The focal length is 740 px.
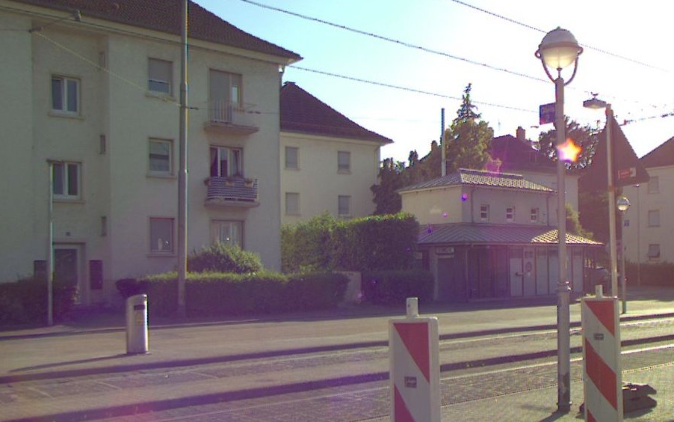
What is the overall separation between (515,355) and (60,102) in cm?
2056

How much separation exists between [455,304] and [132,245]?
12783mm

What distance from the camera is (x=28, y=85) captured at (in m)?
25.9

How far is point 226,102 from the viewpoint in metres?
30.4

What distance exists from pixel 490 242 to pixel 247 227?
11.9 metres

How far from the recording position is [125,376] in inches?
445

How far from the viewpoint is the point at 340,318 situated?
75.0ft

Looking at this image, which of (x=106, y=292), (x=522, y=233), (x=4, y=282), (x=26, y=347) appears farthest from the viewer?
(x=522, y=233)

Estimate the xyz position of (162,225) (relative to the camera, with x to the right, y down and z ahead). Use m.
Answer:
(-6.57, 0.57, 28.61)

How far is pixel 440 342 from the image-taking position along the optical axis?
15.5 metres

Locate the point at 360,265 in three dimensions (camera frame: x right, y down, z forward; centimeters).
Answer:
(106, 234, 3273)

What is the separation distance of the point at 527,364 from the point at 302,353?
4.40 meters

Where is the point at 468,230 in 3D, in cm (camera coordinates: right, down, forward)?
(600, 82, 3344)

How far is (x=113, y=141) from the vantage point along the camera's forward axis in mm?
27504

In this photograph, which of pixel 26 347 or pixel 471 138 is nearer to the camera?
pixel 26 347

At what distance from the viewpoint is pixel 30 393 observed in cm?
994

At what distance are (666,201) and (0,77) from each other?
2157 inches

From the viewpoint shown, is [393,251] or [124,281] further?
[393,251]

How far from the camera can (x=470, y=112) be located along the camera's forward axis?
71.2 m

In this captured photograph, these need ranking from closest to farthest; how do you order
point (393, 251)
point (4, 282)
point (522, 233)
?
point (4, 282), point (393, 251), point (522, 233)

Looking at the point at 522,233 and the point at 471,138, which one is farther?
the point at 471,138

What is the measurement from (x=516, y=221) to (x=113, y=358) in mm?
27868

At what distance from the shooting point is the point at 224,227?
99.2ft
